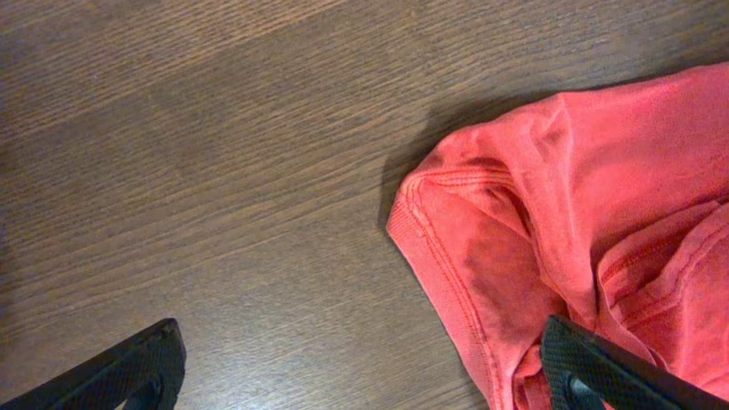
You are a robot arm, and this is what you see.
1. remaining TCP advance to the fabric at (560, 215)? [m] Leave out the unit.
0.109
2. State the lateral offset of the fabric with respect to the gripper tips. [m]
right: 0.108
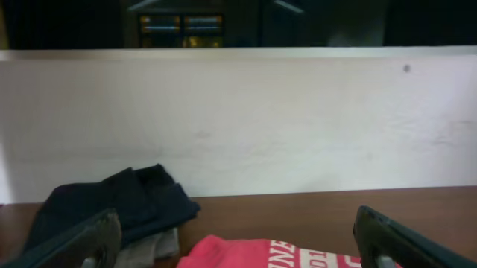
3. remaining TCP advance to the red cloth at (218, 253)? [m] Leave out the unit.
0.204
4. State the lateral offset of the red cloth at (218, 253) with respect to the gripper tips. [m]
left: 0.034
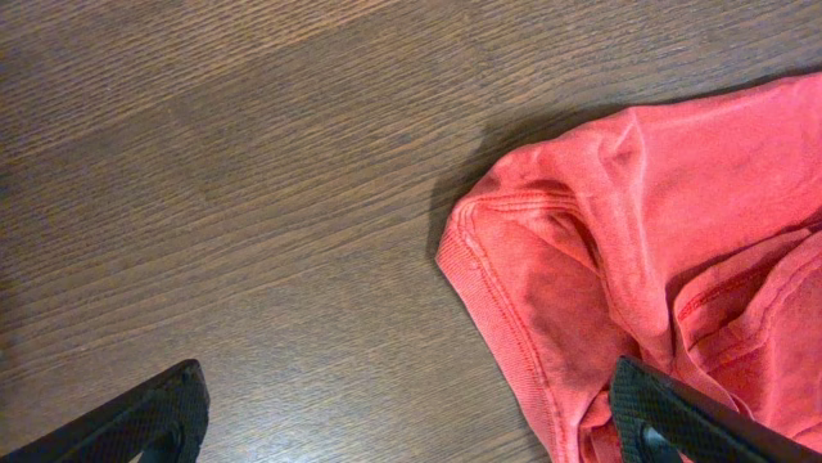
5. remaining TCP advance to the fabric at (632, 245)? [m] Leave out the unit.
0.097
6. State the lateral offset of the fabric with respect to the gripper tips. [m]
right: 0.101
